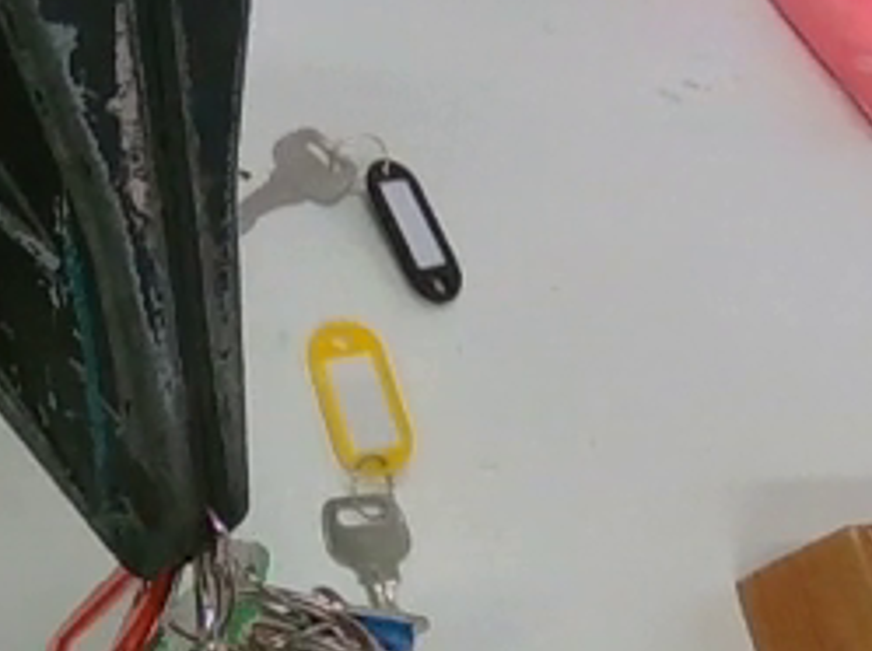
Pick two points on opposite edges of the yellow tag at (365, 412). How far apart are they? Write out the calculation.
Physical size ≈ 4.9 cm
Edge pixels: (335, 322), (387, 478)
Apparent size = sqrt((387 - 335)^2 + (478 - 322)^2) = 164 px
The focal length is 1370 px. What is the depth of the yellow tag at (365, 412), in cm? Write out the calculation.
Distance = focal length * physical size / apparent size = 1370 * 4.9 / 164 = 40.9 cm
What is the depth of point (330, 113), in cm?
42.6
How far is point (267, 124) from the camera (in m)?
0.415
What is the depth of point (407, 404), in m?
0.394
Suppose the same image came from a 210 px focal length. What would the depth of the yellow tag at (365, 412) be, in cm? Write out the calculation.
Distance = focal length * physical size / apparent size = 210 * 4.9 / 164 = 6.3 cm
